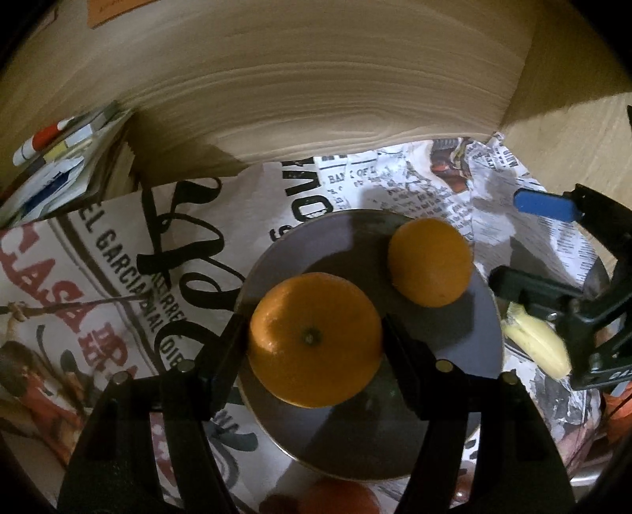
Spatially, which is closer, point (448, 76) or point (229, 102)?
point (229, 102)

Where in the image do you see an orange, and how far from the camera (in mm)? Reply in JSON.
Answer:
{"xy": [313, 339], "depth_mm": 90}

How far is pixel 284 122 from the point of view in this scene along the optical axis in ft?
0.654

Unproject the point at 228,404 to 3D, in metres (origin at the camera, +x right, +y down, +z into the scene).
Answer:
(-0.056, 0.095, 0.126)

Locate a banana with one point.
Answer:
[537, 344]

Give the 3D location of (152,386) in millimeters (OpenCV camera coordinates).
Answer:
(-57, 46, 61)

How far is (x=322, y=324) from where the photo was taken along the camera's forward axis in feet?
0.305

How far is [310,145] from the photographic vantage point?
0.232 meters

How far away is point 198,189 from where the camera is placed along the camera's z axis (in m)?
0.145

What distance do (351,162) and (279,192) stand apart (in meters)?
0.091

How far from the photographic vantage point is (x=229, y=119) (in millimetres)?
176

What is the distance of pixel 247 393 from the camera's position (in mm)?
116

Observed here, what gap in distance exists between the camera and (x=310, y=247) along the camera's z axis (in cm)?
17.7

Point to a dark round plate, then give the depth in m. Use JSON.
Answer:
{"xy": [484, 316], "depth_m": 0.154}

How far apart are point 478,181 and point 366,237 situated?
0.244 metres

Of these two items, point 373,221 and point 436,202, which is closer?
point 373,221

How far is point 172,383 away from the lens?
6.0 cm

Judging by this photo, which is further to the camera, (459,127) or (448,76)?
(459,127)

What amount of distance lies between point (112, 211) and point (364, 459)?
19.2 cm

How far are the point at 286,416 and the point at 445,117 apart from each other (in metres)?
0.360
